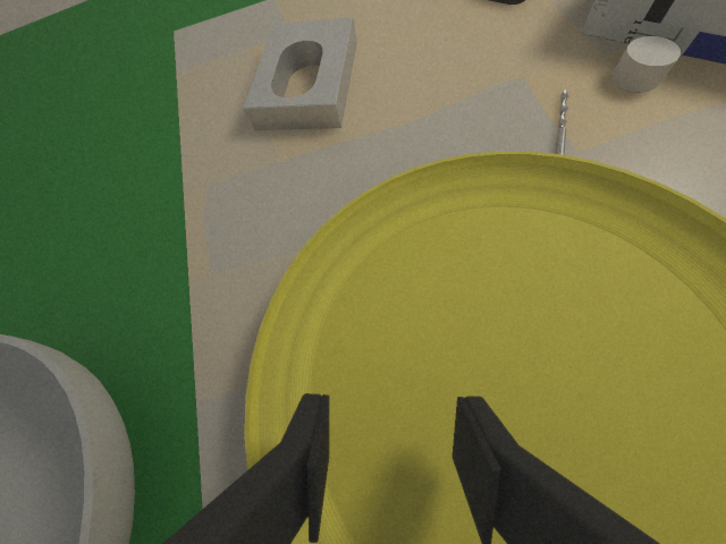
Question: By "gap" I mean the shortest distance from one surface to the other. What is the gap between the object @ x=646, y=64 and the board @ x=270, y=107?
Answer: 5.9 in

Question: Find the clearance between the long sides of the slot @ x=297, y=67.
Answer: 1.1 in

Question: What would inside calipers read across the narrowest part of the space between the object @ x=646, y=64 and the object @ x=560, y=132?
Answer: 1.0 in

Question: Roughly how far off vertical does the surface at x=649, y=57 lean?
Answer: 90°

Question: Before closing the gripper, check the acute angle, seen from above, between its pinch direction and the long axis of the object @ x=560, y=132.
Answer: 75°

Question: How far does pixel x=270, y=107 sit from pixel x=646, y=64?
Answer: 7.7 in

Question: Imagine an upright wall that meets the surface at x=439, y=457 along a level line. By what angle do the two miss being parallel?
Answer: 90°

